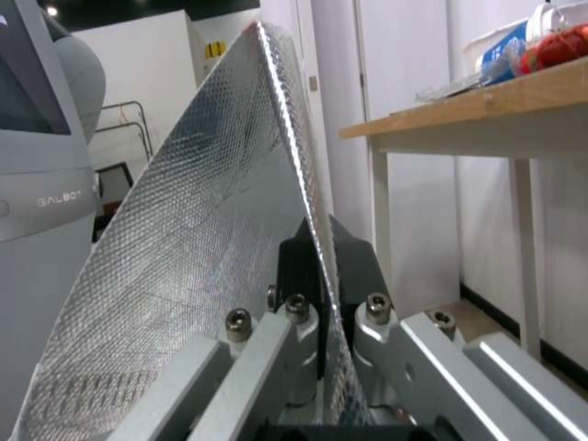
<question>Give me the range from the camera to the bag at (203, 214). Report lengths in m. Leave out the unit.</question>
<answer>0.159</answer>
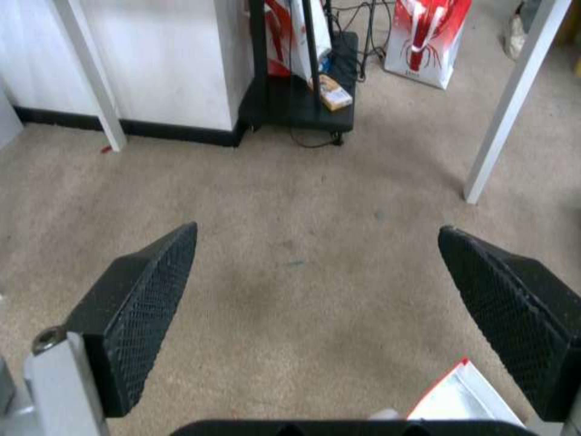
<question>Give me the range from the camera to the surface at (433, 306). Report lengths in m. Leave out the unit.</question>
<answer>0.686</answer>
